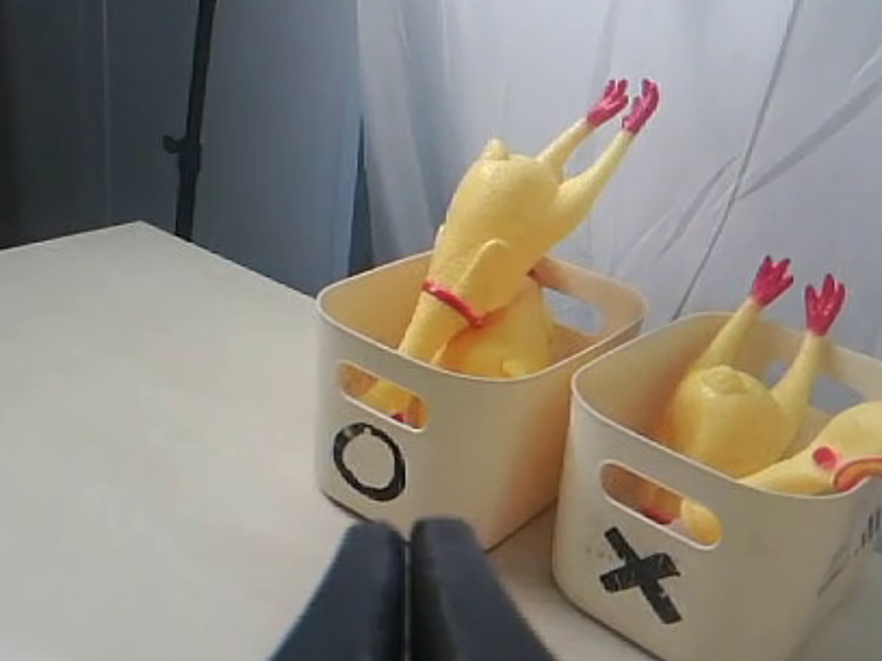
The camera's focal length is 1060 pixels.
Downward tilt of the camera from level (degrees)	24
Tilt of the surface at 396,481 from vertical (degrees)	4
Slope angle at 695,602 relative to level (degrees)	87
